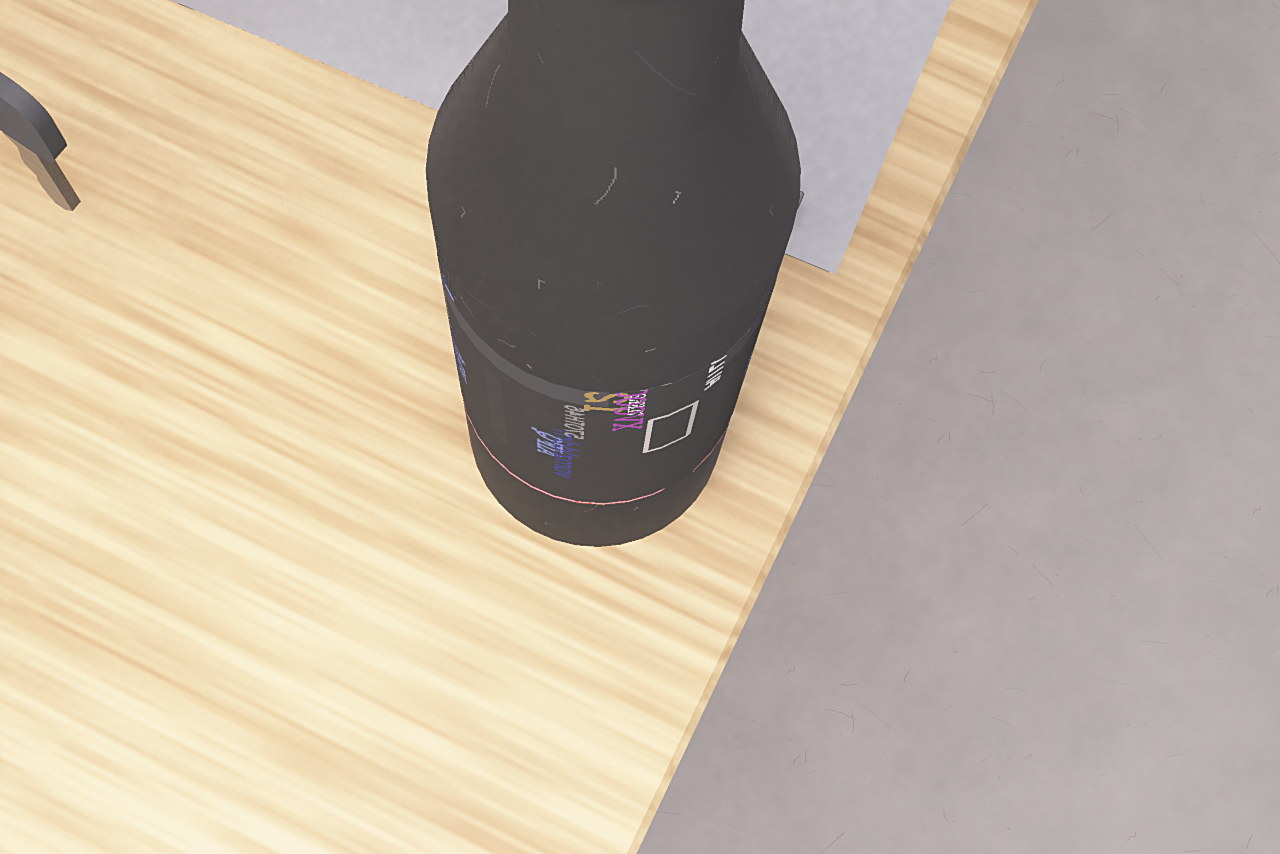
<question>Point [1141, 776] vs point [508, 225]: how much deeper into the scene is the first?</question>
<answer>899 mm.</answer>
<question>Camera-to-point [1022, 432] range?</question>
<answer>1216 mm.</answer>
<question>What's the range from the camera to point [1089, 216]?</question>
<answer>1268 mm.</answer>
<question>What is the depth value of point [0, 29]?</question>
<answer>426 mm.</answer>
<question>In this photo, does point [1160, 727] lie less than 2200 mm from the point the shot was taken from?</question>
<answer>Yes.</answer>
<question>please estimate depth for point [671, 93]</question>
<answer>217 mm.</answer>
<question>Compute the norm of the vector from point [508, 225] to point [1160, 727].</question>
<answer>1012 mm.</answer>
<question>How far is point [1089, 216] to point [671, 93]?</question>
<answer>1108 mm.</answer>
